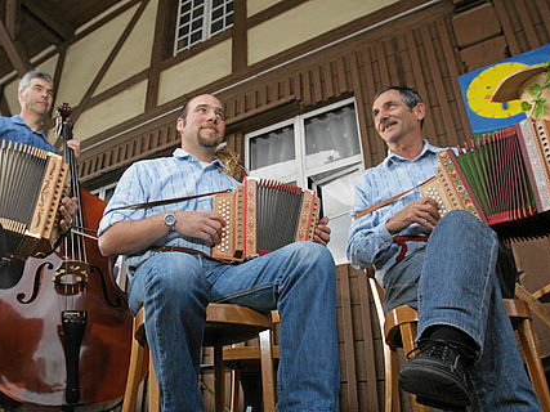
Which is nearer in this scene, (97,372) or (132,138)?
(97,372)

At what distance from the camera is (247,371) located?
3086mm

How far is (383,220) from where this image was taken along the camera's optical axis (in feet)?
7.42

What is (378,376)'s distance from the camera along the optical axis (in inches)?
122

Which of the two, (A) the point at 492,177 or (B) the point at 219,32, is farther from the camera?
(B) the point at 219,32

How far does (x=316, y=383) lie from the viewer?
4.70 feet

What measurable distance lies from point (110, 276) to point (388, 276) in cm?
123

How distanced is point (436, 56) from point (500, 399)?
281cm

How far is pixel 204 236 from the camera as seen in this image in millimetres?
1788

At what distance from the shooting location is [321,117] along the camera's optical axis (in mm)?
4230

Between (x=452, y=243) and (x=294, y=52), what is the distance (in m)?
3.23

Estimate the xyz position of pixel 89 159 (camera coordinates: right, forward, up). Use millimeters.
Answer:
(-2039, 5360, 518)

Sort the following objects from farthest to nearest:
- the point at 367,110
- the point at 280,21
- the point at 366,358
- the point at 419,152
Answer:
the point at 280,21 > the point at 367,110 > the point at 366,358 > the point at 419,152

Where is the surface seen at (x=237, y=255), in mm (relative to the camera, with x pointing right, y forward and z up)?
(-142, 1864, -182)

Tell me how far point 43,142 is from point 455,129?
102 inches

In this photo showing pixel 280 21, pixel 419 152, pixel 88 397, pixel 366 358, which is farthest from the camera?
pixel 280 21

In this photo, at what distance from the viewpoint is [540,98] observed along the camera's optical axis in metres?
2.14

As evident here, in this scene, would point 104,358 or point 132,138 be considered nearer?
point 104,358

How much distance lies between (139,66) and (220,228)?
4.40 meters

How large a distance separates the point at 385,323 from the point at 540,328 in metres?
1.18

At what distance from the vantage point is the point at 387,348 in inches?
81.4

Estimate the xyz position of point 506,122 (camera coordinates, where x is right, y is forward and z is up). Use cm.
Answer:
(137, 328, 50)

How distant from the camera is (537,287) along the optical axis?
2836mm
